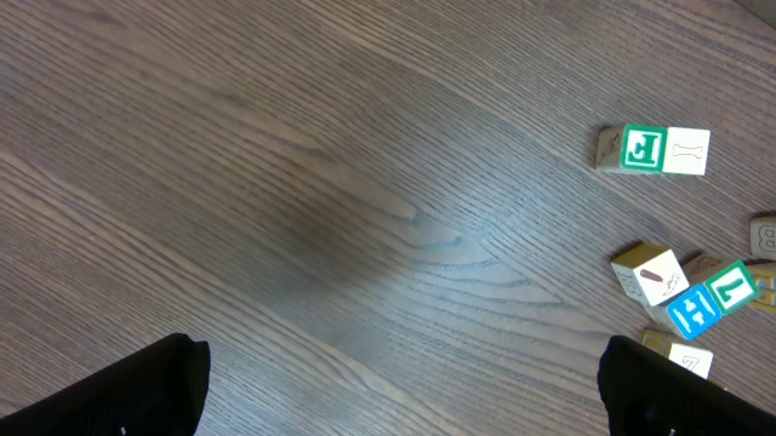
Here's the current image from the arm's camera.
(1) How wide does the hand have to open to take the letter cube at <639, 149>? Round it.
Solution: 3 cm
